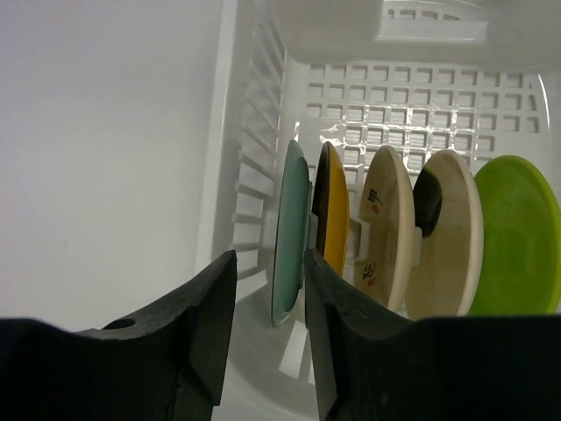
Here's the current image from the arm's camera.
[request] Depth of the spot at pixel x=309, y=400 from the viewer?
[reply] around 210 millimeters
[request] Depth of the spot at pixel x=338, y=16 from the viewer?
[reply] around 302 millimeters
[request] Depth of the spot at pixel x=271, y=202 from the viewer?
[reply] around 340 millimeters
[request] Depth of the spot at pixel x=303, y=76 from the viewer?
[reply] around 370 millimeters
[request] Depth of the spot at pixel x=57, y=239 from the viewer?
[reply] around 397 millimeters
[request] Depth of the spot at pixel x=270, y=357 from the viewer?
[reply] around 232 millimeters
